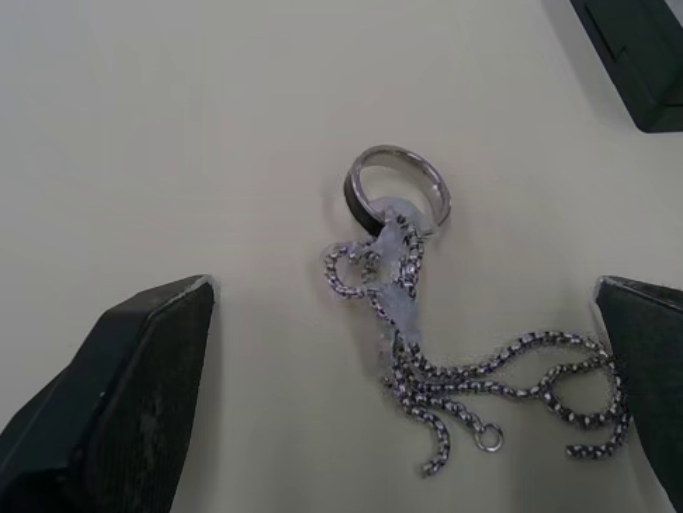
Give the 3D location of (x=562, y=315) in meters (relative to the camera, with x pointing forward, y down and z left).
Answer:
(0.106, 0.011, -0.043)

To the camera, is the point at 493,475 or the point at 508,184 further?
the point at 508,184

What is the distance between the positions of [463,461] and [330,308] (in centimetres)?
3.6

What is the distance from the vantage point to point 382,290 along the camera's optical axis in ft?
0.322

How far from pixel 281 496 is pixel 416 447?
2.3 centimetres

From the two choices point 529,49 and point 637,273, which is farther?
point 529,49

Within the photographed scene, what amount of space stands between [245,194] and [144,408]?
2.34 inches

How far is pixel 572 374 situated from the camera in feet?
0.328

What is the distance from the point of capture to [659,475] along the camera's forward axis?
8.4 cm

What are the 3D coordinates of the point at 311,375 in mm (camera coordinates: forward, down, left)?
(99, 21, 5)

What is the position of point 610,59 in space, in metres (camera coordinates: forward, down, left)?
(0.139, -0.051, -0.070)

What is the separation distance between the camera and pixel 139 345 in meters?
0.070

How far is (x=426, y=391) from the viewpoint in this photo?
9.6 centimetres

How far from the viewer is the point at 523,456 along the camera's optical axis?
9.3 cm

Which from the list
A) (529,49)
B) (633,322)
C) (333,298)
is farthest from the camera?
(529,49)

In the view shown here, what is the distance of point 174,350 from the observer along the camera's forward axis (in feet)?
0.264

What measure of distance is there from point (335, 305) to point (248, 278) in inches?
0.70

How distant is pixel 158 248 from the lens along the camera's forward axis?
111mm

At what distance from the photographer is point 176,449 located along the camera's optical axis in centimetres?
8.7

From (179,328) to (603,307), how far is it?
73 mm

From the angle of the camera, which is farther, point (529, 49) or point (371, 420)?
point (529, 49)

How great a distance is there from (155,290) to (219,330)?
16 millimetres

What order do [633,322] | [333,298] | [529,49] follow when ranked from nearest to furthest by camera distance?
1. [633,322]
2. [333,298]
3. [529,49]
